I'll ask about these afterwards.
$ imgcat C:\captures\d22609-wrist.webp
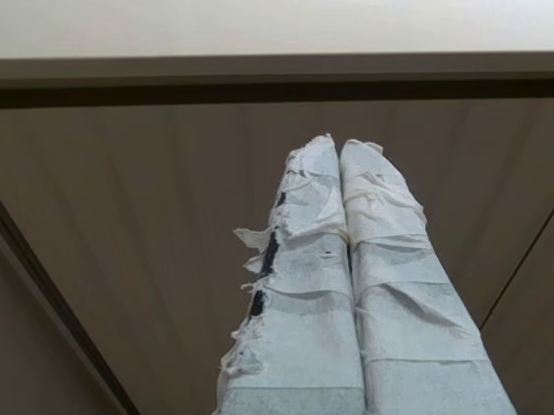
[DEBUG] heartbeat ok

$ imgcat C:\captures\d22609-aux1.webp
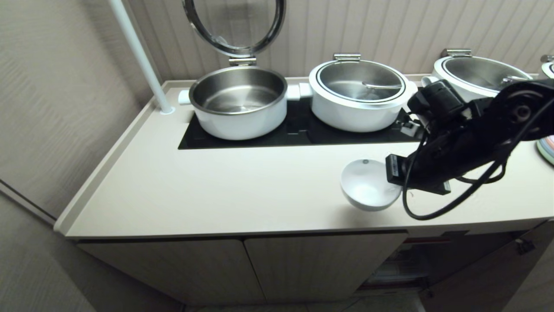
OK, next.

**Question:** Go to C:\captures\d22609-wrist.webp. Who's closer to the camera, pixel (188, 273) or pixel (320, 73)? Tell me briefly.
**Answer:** That's pixel (320, 73).

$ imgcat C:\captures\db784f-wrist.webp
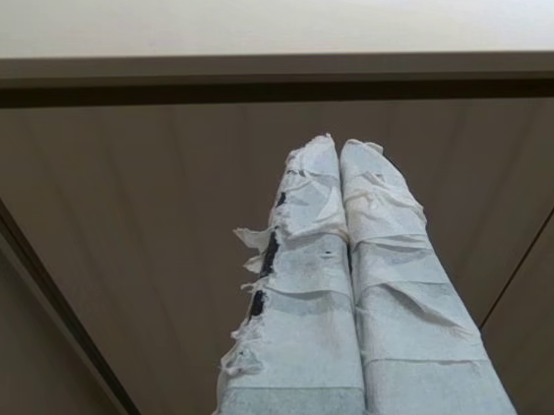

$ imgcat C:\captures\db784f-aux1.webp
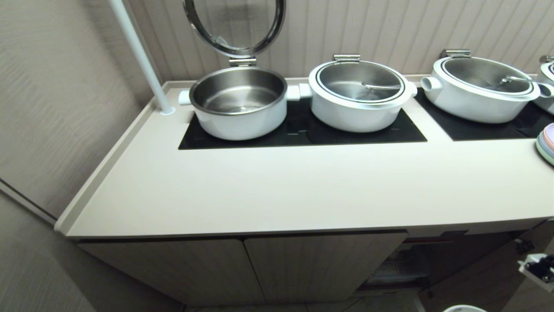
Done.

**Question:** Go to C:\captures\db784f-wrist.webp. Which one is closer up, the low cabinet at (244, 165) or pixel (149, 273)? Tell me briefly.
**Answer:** It's the low cabinet at (244, 165).

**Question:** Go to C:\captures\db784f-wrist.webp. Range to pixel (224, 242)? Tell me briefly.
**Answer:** About 51.4 cm from the camera.

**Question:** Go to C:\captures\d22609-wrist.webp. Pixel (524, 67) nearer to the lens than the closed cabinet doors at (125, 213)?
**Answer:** Yes

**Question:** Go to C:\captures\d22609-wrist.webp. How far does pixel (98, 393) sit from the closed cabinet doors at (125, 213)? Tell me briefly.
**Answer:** I get 48.0 cm.

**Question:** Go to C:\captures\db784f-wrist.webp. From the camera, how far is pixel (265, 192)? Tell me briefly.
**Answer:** Roughly 45.6 cm from the viewpoint.

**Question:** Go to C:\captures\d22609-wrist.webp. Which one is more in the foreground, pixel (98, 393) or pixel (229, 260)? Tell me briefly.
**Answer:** Pixel (229, 260), I think.

